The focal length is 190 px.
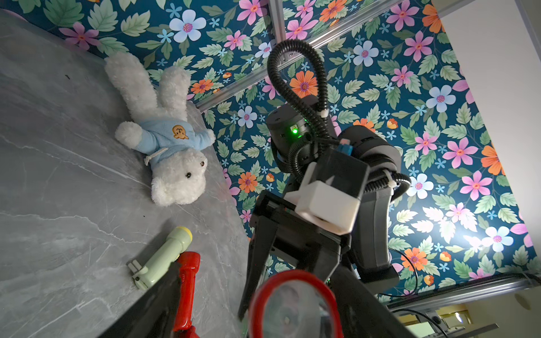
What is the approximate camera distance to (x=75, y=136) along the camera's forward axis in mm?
299

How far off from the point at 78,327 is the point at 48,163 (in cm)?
20.1

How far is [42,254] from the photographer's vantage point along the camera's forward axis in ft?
0.719

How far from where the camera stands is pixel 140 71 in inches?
14.56

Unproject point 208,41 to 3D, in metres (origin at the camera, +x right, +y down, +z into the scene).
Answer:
(-0.144, -0.329, 0.514)

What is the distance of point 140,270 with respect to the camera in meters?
0.296

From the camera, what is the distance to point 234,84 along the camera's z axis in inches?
31.40

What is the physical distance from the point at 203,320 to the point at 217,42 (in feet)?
2.150

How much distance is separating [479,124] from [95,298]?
1103 mm

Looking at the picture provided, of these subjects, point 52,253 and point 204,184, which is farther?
point 204,184

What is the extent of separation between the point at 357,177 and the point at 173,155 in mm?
362

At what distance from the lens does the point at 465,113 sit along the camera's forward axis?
2.167 ft

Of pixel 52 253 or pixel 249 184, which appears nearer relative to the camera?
pixel 52 253

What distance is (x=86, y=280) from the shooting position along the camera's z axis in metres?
0.249

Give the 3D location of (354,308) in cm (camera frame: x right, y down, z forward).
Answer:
(3.7, 5.2, 7.6)

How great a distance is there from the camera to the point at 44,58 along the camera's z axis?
29.8 centimetres

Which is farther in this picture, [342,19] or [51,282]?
[342,19]
